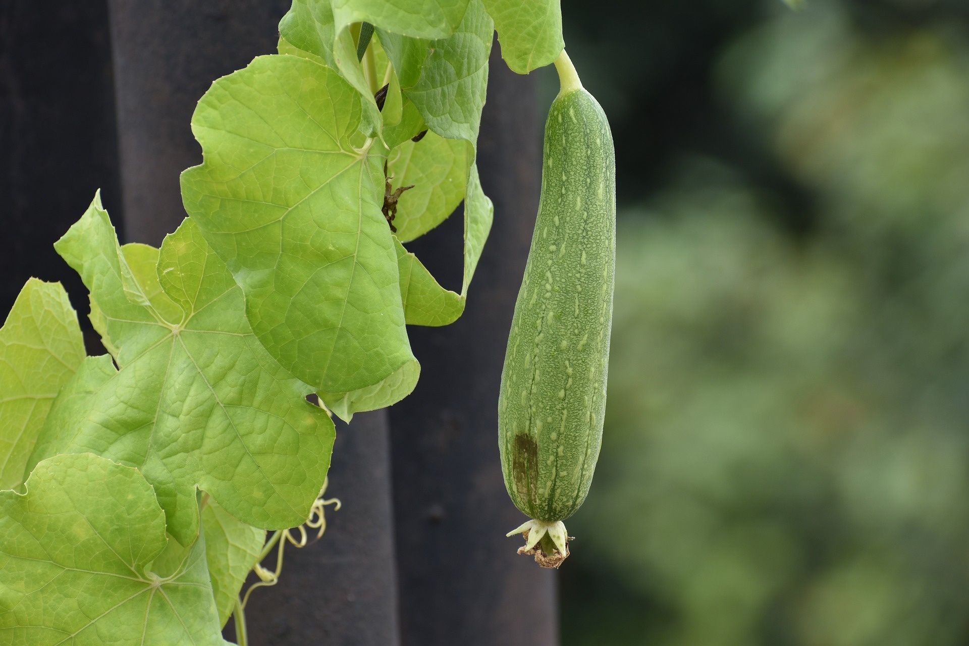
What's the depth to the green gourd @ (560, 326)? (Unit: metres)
0.567

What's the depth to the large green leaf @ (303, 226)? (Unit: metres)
0.520

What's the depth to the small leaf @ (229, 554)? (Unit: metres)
0.637

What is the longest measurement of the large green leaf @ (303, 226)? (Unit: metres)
0.138

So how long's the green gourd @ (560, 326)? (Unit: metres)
0.212

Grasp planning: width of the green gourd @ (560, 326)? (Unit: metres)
0.041

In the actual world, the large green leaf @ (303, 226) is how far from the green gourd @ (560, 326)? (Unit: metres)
0.118

